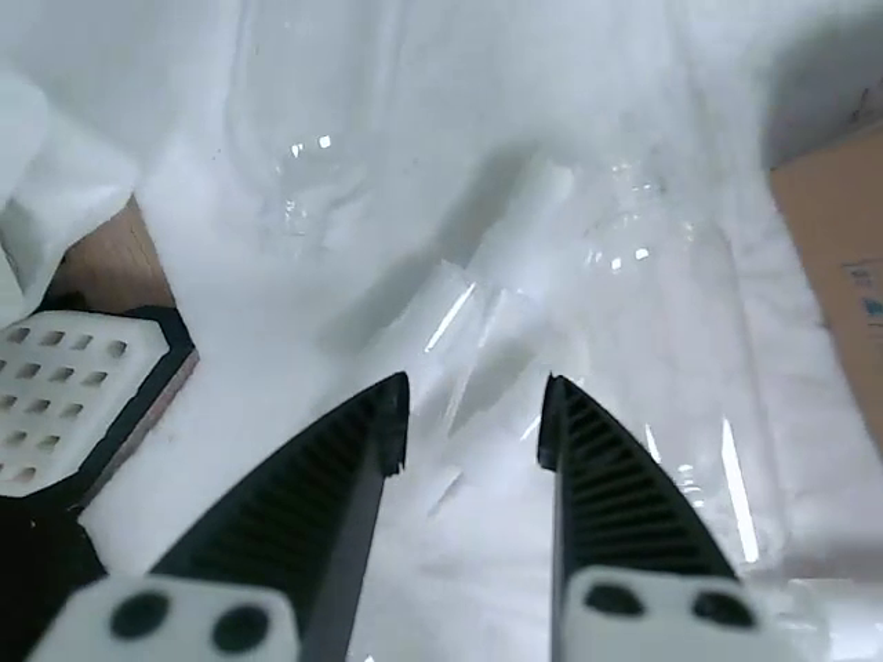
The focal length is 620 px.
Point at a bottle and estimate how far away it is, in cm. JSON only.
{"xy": [313, 68], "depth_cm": 18.1}
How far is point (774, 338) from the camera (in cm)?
18.8
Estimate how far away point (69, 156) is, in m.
0.149
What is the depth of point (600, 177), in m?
0.184
